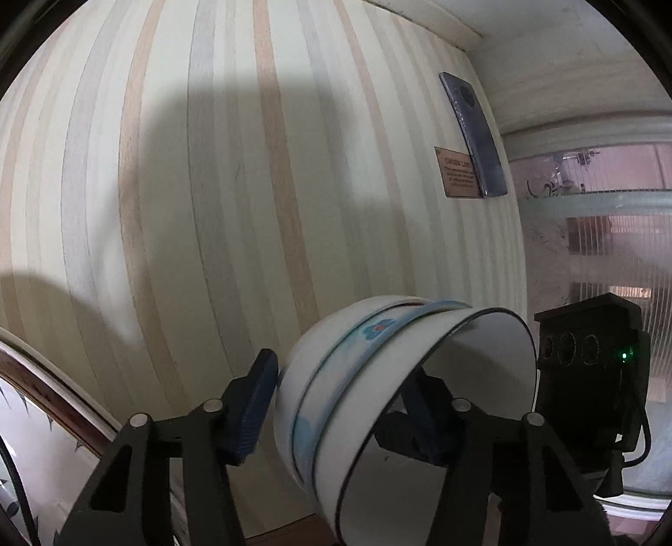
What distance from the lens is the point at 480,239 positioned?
240 mm

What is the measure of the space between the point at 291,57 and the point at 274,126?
65 millimetres

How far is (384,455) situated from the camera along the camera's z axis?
0.12 metres

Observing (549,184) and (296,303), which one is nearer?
(296,303)

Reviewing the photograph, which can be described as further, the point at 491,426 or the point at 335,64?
the point at 335,64

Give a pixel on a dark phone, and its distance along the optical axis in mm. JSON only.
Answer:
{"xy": [473, 133], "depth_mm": 237}

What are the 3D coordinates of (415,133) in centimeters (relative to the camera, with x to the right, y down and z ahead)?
(6.6, -11.7, 19.4)

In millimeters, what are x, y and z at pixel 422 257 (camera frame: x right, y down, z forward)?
(64, -12, 192)

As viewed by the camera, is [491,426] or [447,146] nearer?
[491,426]

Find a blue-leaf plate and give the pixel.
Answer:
[13,448]

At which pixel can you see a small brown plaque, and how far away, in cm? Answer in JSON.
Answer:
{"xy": [458, 172], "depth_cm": 22.3}

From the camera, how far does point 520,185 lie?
0.38m

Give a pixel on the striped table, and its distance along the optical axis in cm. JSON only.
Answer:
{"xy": [203, 162], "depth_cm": 11.5}

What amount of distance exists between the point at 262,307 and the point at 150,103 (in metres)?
0.13

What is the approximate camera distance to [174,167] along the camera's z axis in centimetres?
10.8

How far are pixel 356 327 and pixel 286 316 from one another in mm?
61

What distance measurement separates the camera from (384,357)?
0.07m

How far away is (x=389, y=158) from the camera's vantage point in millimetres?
177

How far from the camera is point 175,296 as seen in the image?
11.0cm

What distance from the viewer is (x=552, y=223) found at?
1.154 ft

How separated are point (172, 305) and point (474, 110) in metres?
0.35
